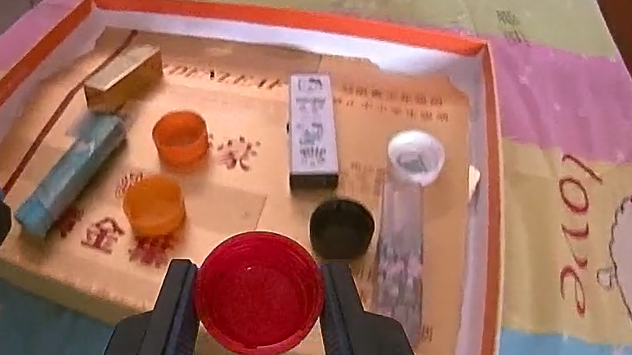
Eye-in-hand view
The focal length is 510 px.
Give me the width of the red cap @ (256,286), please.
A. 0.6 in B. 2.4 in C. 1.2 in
C.
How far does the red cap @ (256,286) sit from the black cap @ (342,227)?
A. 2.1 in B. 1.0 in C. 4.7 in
C.
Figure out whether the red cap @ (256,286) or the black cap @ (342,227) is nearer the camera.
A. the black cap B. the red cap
B.
